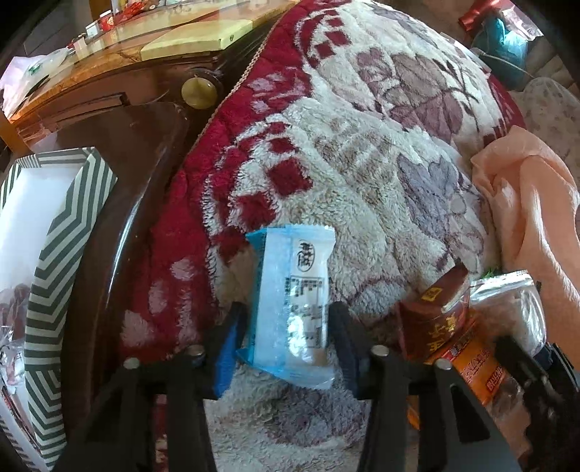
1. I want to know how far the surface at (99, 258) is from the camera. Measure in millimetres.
109
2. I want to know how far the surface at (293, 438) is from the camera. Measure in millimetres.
87
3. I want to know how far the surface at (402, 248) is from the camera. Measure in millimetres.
141
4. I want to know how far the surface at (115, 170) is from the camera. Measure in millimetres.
130
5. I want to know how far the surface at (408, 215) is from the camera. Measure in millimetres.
151
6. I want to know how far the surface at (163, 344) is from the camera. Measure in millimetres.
108
